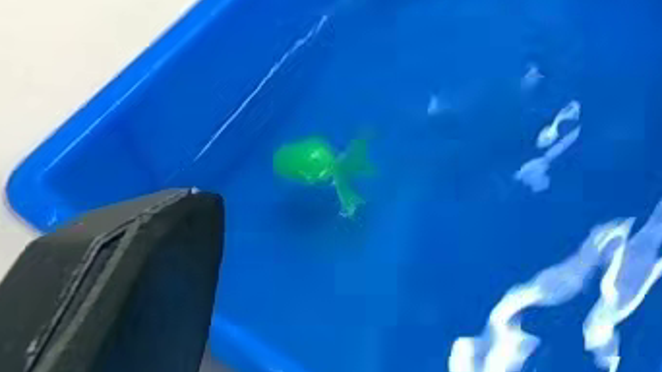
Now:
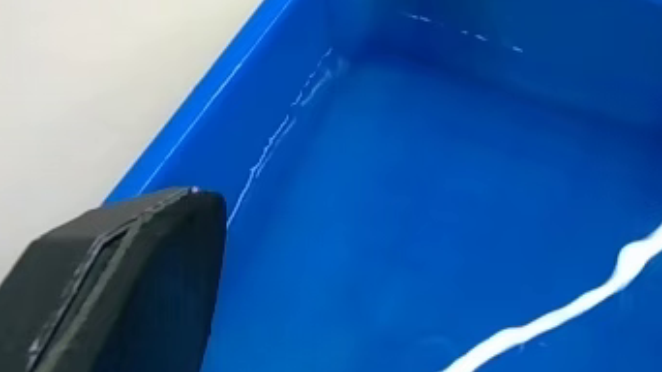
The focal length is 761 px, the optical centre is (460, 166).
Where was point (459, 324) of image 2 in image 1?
[543, 106]
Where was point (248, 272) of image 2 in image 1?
[378, 43]
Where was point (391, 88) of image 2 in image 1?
out of view
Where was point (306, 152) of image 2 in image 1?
out of view
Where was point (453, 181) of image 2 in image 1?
out of view
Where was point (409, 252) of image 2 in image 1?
[510, 47]
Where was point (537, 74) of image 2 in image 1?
out of view
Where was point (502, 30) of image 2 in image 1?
out of view
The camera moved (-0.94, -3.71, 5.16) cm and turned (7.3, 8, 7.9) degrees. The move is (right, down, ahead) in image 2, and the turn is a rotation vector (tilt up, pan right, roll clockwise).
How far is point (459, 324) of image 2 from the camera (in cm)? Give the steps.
Match in image 1: (543, 106)
Lens distortion: small
With the camera's turn undone = (543, 106) rotated by (-7.3, -8, -7.9) degrees = (434, 200)
Disparity in y = 200 − 324 = -124 px
Pixels from centre = 200 − 166 = 34 px
Depth = (focal length × move down − pixels from centre × move ahead) ÷ disparity = (761 × (-3.71) − 34 × 5.16) ÷ (-124) = (-2823.31 − 175.44) ÷ (-124) = -2998.75 ÷ (-124) = 24.2 cm
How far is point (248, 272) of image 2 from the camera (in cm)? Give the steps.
Match in image 1: (378, 43)
Lens distortion: small
With the camera's turn undone = (378, 43) rotated by (-7.3, -8, -7.9) degrees = (260, 159)
Disparity in y = 159 − 272 = -113 px
Pixels from centre = 159 − 166 = -7 px
Depth = (focal length × move down − pixels from centre × move ahead) ÷ disparity = (761 × (-3.71) − (-7) × 5.16) ÷ (-113) = (-2823.31 − (-36.12)) ÷ (-113) = -2787.19 ÷ (-113) = 24.7 cm
